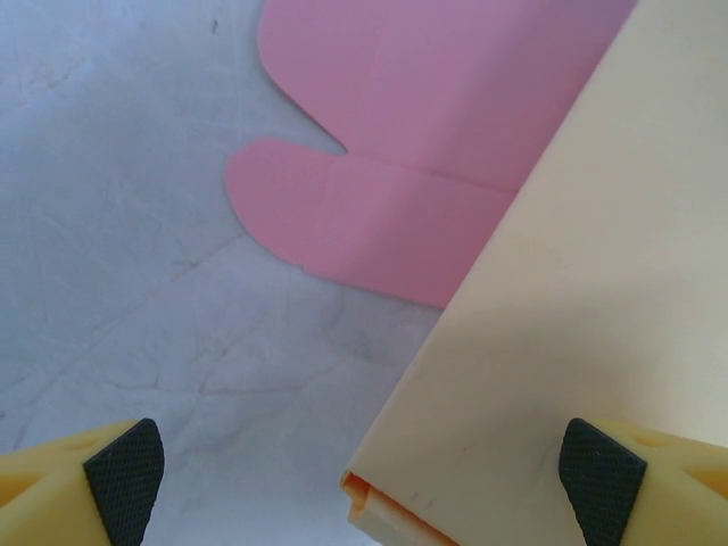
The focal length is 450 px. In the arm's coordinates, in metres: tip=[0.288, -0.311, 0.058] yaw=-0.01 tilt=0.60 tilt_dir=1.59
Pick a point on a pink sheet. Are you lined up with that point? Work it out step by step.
Pink sheet: pixel (446, 97)
Spot straight below the gripper: (362, 430)
Error right in the picture ≈ 0.027 m
Error up in the picture ≈ 0.098 m
Picture right, in the arm's axes = (cos(yaw), sin(yaw)) = (cos(-0.01), sin(-0.01)) = (1.000, -0.010)
Picture up, in the arm's axes = (-sin(yaw), cos(yaw)) = (0.010, 1.000)
Move = error right × picture right + error up × picture up = 0.027 × (1.000, -0.010) + 0.098 × (0.010, 1.000) = (0.028, 0.098) m
Target = tip + move = (0.288, -0.311) + (0.028, 0.098) = (0.316, -0.213) m
Length of the move = √(0.028² + 0.098²) = 0.102 m
Lined up (within 0.02 m)? 0.102 ≥ 0.02, so no
